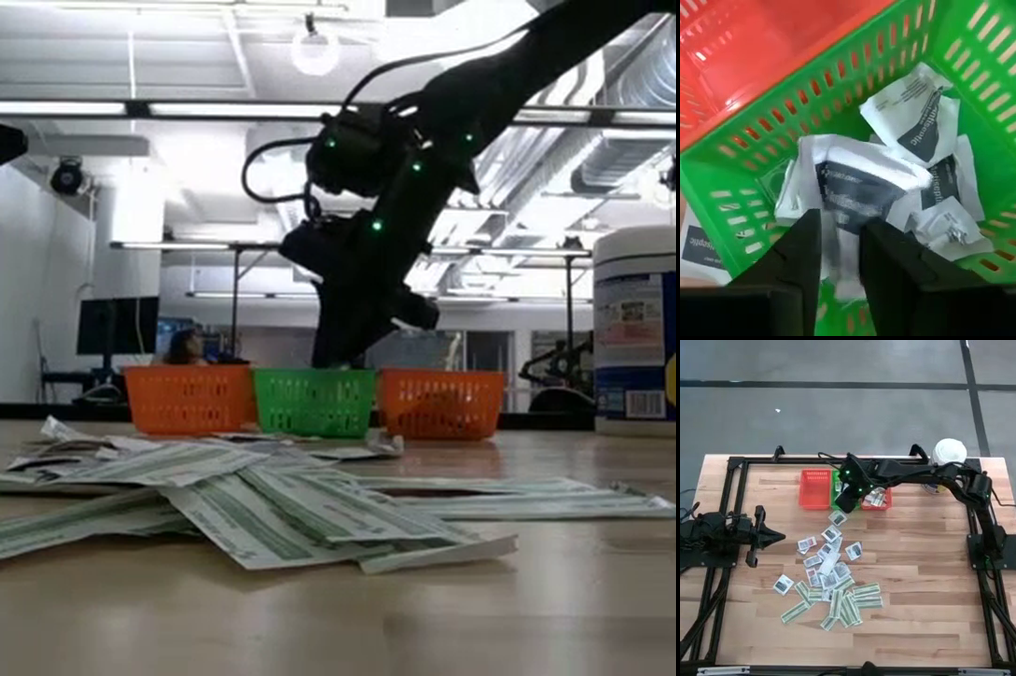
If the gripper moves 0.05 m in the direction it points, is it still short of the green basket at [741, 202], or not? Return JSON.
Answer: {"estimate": false}
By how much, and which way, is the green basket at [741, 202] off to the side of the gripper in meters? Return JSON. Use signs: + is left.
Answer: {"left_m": 0.045}
